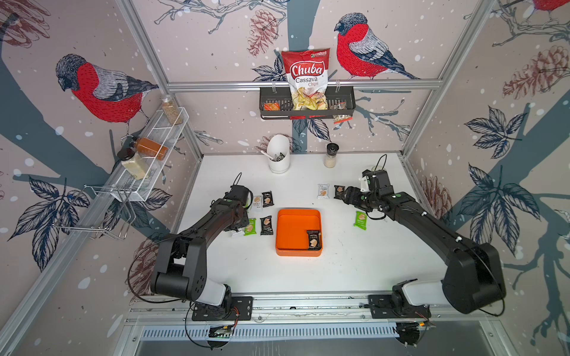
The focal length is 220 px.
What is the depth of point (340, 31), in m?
0.822
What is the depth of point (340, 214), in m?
0.979
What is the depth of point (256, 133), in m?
1.192
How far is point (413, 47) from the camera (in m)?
0.854
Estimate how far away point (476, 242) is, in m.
0.807
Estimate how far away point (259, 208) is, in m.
0.995
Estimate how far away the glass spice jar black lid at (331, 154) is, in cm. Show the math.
Physical size ≈ 13.6 cm
Opposite edges: (329, 167), (333, 142)
Size in the image = sqrt((333 - 329)^2 + (167 - 142)^2) = 25 px
Depth = focal length * physical size / size in the image = 220 * 13.6 / 25 = 119.7 cm
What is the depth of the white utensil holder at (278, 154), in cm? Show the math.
Physical size ≈ 19.6 cm
Opposite edges: (278, 134), (278, 173)
Size in the image = 173 - 134 = 39 px
Depth = focal length * physical size / size in the image = 220 * 19.6 / 39 = 110.6 cm
